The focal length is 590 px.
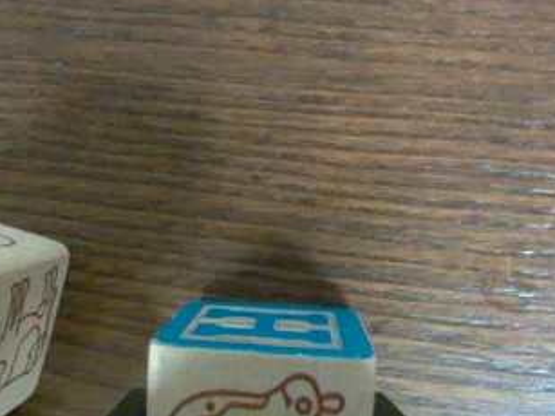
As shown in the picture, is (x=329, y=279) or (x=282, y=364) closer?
(x=282, y=364)

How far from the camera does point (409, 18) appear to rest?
0.106 m

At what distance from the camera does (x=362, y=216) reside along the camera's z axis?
4.23 inches

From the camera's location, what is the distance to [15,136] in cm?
11.1

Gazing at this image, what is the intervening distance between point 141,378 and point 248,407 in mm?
39

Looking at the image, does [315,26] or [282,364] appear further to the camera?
[315,26]

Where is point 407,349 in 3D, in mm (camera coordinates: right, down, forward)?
(24, 26, 108)

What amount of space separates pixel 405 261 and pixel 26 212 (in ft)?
0.236

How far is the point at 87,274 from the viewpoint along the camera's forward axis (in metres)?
0.110

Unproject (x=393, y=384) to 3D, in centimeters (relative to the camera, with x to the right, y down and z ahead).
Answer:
(2.1, 3.2, 10.8)

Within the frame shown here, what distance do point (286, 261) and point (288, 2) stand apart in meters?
0.047

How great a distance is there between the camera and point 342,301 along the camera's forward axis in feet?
0.354

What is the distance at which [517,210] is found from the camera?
10.6cm

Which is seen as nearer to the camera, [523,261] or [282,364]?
[282,364]

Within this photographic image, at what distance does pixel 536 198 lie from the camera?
10.5 cm

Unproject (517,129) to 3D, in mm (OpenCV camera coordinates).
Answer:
(43, -14, 106)

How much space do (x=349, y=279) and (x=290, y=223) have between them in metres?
0.015

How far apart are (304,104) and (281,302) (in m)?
0.037

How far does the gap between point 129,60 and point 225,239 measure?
3.8 centimetres

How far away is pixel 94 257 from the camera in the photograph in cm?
11.0

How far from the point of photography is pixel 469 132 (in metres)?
0.106
